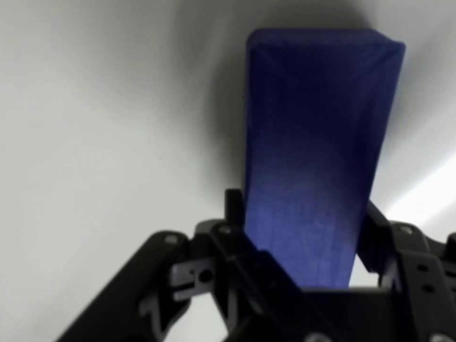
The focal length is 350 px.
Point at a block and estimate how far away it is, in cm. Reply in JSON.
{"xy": [316, 143], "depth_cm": 12.9}
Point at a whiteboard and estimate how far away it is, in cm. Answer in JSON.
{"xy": [65, 166], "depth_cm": 18.2}
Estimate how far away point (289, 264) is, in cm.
15.2
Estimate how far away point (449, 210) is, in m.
0.184
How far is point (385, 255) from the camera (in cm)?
12.1
